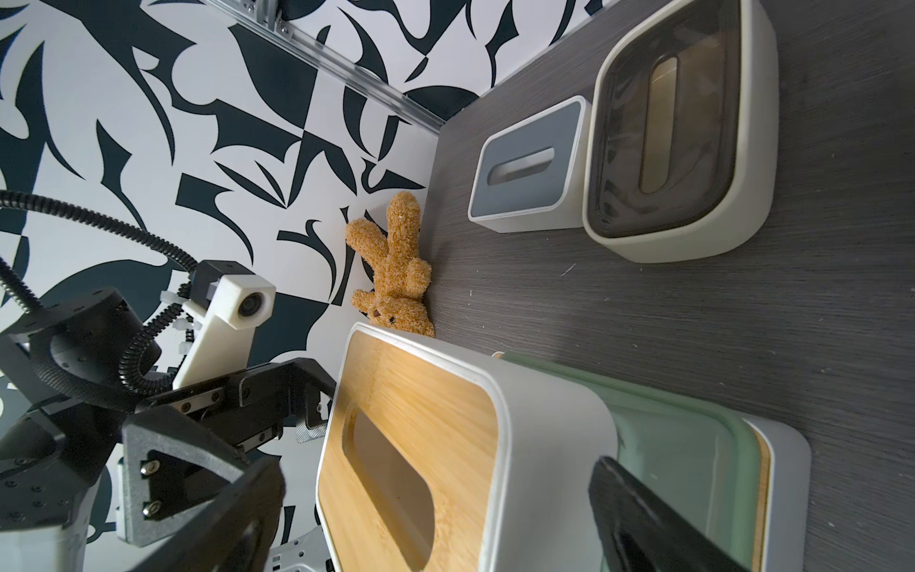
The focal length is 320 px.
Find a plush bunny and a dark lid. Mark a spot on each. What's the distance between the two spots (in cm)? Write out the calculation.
Plush bunny: at (395, 308), depth ≈ 62.2 cm
Dark lid: at (665, 122), depth ≈ 26.2 cm
Gap in the image plane ≈ 31.8 cm
Depth gap = 62.2 − 26.2 = 36.0 cm
Straight-line distance = √(gap in the image plane² + depth gap²) = √(31.8² + 36.0²) = 48.0 cm
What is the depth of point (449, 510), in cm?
10.9
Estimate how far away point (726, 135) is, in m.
0.220
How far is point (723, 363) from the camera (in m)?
0.250
